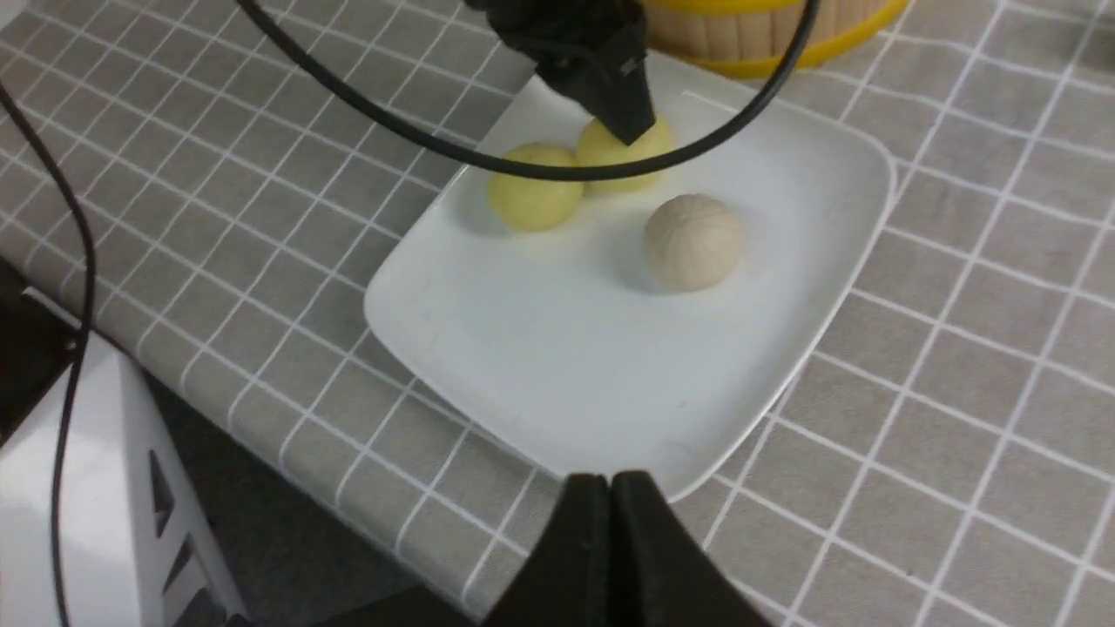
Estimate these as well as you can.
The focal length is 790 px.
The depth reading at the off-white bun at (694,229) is 40.9cm.
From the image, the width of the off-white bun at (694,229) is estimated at 5.3cm.
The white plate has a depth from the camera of 43.1cm.
